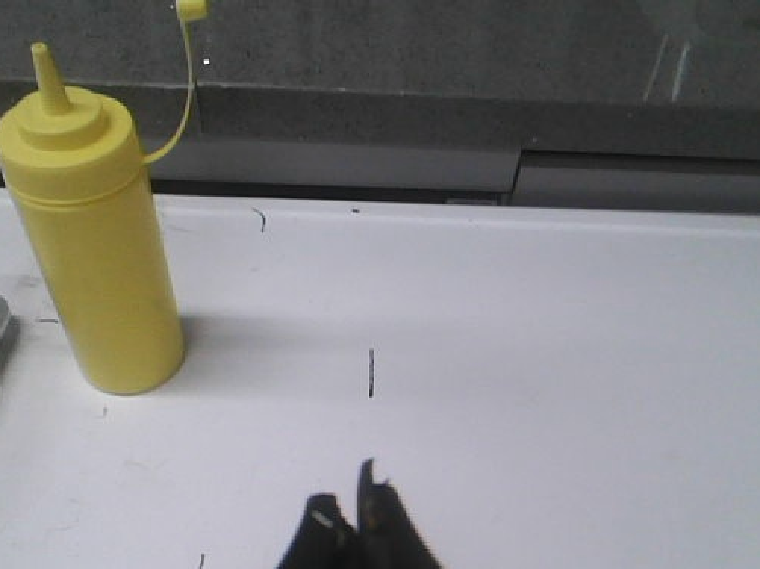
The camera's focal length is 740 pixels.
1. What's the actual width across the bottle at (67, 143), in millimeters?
Maybe 58 mm.
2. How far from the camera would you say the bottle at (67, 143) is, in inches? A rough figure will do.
12 in, roughly.
